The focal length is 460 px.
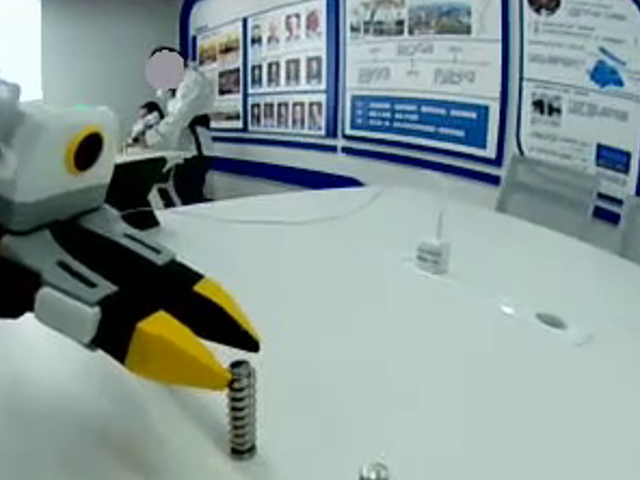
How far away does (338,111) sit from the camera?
307.2 cm

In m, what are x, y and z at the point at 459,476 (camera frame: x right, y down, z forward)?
(0.082, 0.126, 0.222)

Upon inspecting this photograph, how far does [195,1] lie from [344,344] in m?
4.873

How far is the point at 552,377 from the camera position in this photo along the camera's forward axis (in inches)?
13.33

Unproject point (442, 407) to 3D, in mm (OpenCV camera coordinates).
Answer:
(85, 109, 287)

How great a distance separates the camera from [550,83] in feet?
6.284

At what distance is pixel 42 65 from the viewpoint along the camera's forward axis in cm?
368.5

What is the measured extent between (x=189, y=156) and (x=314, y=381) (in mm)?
2279

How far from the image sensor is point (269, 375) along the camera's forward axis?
1.018ft

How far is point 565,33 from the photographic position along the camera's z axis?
1.784 meters

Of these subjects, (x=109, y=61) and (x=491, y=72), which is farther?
(x=109, y=61)

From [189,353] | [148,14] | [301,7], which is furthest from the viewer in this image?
[148,14]

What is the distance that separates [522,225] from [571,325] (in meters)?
0.566

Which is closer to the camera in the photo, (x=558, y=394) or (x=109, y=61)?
(x=558, y=394)

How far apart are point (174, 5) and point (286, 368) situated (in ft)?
17.149

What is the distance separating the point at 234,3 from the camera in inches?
147.09

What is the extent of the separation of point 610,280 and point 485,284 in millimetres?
317

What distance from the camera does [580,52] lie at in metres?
1.751

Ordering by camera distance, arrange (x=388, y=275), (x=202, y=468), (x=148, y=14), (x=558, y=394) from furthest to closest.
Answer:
1. (x=148, y=14)
2. (x=388, y=275)
3. (x=558, y=394)
4. (x=202, y=468)

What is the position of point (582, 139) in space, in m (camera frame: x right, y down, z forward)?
(1.209, -0.544, 1.845)

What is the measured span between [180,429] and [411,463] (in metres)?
0.139

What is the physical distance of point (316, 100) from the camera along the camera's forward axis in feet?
10.555

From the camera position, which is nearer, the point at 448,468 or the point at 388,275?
the point at 448,468
